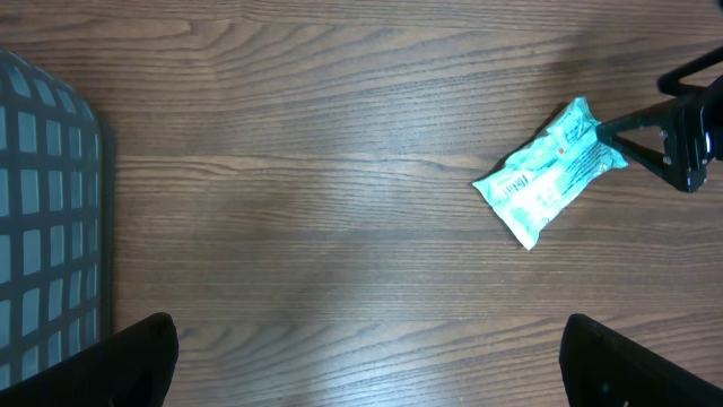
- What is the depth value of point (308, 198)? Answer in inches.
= 13.8
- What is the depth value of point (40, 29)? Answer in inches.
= 12.8
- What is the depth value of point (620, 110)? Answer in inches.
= 14.4
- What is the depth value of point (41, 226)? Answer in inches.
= 8.8
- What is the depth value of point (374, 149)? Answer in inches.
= 13.8
